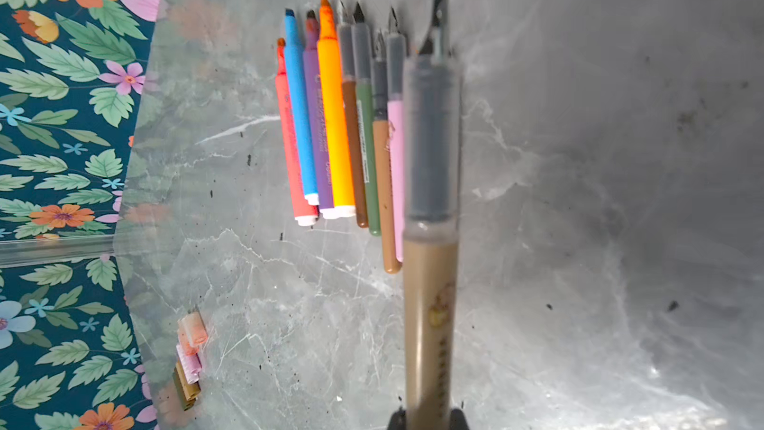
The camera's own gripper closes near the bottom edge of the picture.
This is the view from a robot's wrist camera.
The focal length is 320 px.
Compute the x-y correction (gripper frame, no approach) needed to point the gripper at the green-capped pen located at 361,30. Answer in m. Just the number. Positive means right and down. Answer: [-0.033, -0.107]
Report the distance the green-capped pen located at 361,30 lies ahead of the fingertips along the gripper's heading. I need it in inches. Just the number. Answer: 5.8
